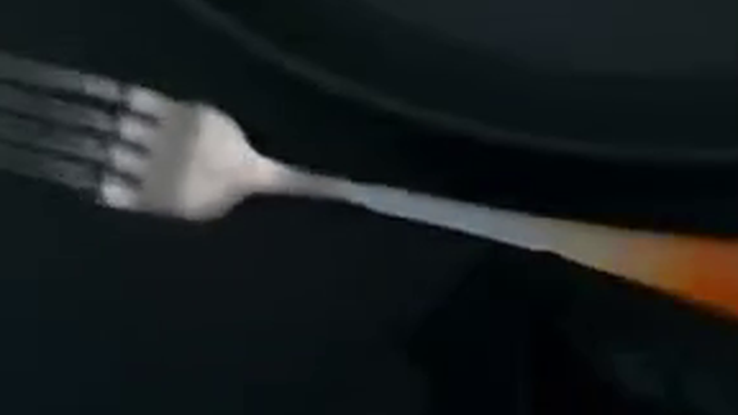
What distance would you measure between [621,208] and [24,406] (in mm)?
112

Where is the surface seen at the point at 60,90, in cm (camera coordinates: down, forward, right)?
(-2.2, 16.3, -5.8)

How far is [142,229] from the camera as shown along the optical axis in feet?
0.52

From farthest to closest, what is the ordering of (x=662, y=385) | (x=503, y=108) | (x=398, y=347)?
(x=398, y=347) > (x=503, y=108) > (x=662, y=385)

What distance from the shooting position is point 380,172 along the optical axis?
0.15 metres

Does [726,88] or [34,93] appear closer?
[726,88]

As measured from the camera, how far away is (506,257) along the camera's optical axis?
140 mm

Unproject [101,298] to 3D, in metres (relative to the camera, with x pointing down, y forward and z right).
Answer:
(0.016, 0.159, -0.048)

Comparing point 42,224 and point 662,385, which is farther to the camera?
point 42,224

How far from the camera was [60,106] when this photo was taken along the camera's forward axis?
0.534ft

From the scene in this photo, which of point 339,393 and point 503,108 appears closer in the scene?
point 503,108

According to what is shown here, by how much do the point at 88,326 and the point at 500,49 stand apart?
9.0 cm

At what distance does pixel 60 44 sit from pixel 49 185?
0.03 meters

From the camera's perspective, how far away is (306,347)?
0.15m

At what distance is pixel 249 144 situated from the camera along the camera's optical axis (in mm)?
156

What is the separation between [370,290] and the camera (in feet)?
0.49

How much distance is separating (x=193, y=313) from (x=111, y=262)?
19mm

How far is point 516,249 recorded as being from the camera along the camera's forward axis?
0.14 meters

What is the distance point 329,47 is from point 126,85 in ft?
0.16

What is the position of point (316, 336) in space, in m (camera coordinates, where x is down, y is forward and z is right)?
(0.023, 0.151, -0.009)

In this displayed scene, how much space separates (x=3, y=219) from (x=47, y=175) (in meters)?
0.01

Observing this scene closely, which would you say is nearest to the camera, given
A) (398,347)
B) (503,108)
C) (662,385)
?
(662,385)

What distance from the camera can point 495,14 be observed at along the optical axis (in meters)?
0.14
